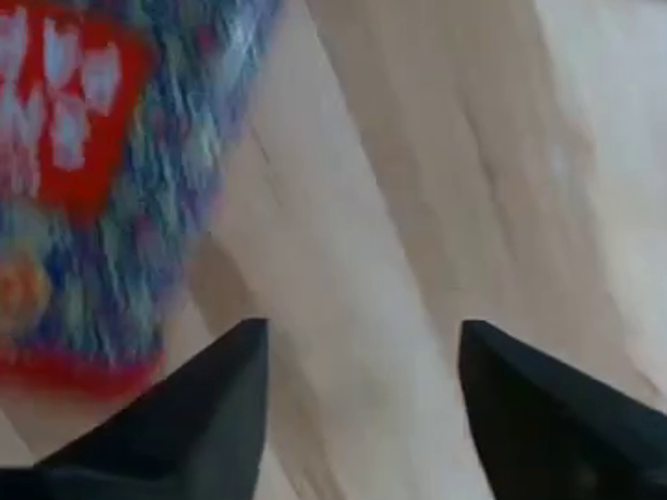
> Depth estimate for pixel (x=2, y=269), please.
Estimated at 4.5 in.
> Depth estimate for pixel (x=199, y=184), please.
Estimated at 4.7 in.
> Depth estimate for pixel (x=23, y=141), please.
Estimated at 4.3 in.
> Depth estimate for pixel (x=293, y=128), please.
Estimated at 4.8 in.
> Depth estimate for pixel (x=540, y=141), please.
Estimated at 5.4 in.
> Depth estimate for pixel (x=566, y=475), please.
Estimated at 2.8 in.
